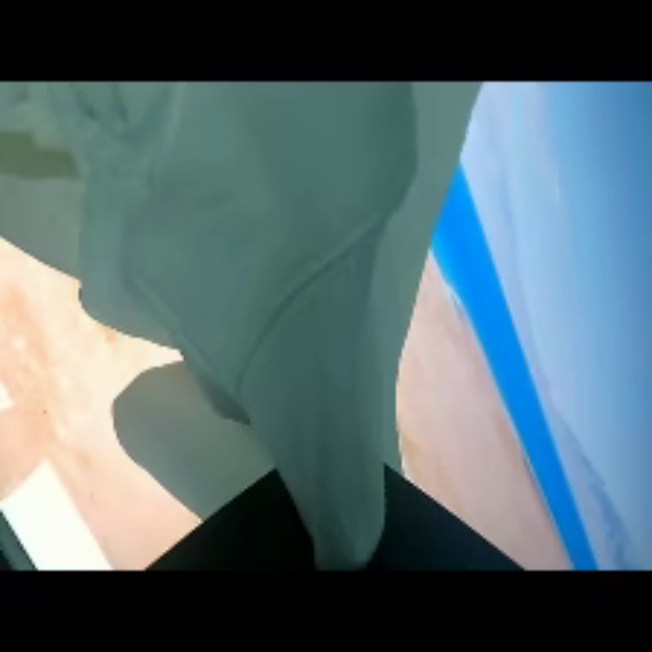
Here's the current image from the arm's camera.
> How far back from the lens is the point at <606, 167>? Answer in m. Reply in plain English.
Roughly 0.470 meters.
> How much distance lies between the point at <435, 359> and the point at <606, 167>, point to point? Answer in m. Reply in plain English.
Straight line: 0.179 meters.
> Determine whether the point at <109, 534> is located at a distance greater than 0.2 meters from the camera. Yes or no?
yes
